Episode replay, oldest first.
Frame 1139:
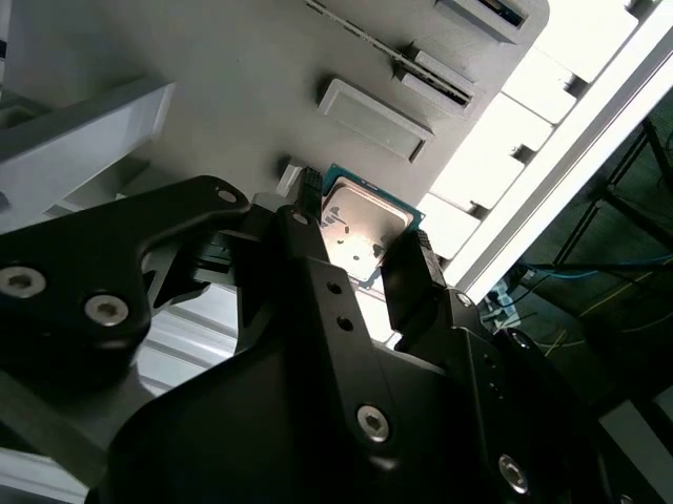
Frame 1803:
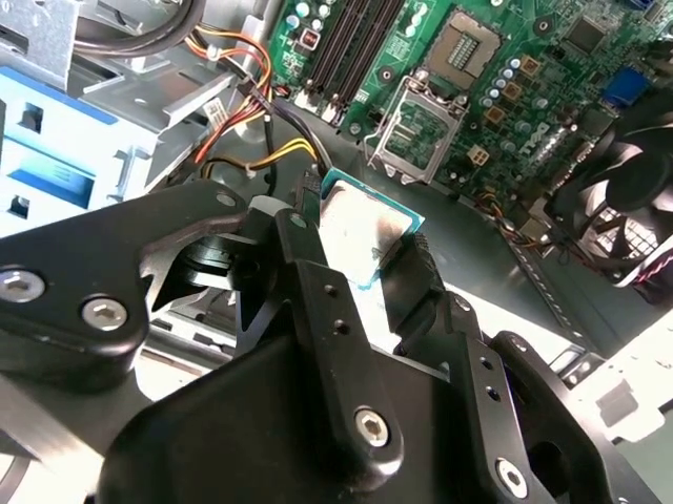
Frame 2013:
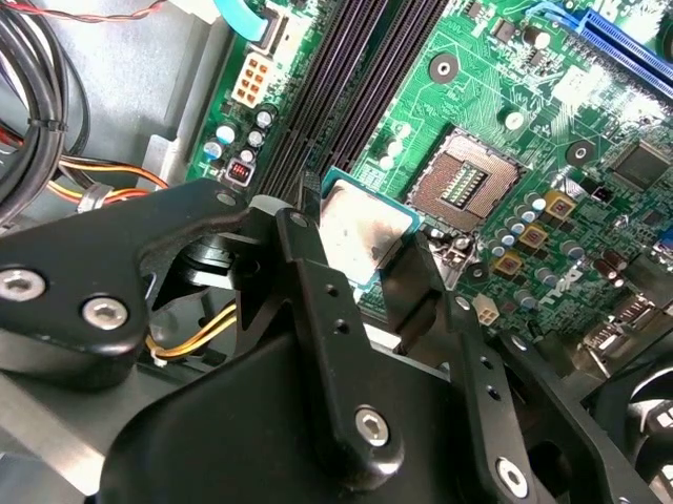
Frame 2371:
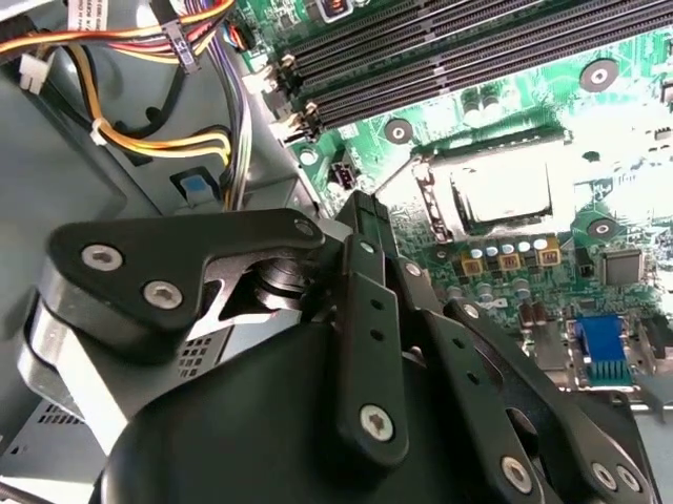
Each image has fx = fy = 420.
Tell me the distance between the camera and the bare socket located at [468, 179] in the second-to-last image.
19.2 cm
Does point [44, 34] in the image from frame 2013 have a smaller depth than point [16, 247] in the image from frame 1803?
No
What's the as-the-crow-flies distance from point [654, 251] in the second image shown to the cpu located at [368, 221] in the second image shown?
14.8 cm
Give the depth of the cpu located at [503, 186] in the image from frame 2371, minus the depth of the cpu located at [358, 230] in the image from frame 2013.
3.2 cm
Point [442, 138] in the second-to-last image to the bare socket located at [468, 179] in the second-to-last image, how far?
2.4 cm
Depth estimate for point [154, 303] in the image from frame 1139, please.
9.5 cm
